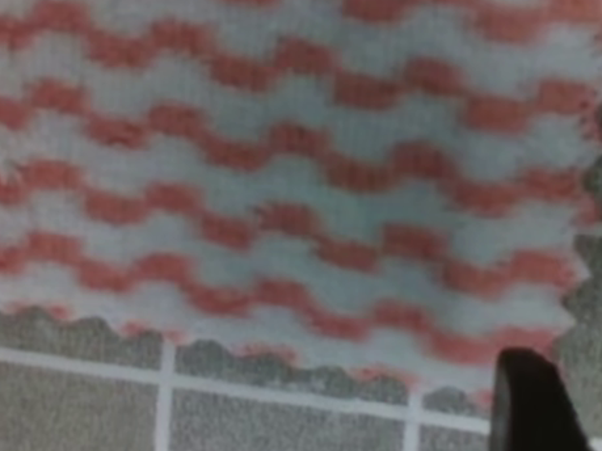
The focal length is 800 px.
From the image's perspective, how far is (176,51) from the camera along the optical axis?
0.14m

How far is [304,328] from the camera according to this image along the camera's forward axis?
0.15 meters

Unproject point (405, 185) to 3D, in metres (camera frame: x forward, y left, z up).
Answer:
(0.139, -0.018, 0.007)

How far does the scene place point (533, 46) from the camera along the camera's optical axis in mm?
132

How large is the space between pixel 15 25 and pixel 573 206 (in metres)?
0.10

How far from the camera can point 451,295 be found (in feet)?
0.46

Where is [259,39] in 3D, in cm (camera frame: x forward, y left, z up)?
(14.0, 0.7, 3.2)

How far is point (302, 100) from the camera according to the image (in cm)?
14.0

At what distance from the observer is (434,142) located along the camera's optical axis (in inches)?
5.39

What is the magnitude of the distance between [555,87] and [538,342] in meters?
0.04

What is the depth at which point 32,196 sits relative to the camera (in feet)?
0.50

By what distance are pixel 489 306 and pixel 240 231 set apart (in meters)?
0.05

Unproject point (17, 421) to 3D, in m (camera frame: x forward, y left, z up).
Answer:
(0.162, 0.056, -0.039)

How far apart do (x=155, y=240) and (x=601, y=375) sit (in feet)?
0.27

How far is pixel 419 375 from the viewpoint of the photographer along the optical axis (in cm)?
14.4

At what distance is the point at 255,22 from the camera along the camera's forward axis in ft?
0.46

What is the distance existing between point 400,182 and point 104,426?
75 millimetres
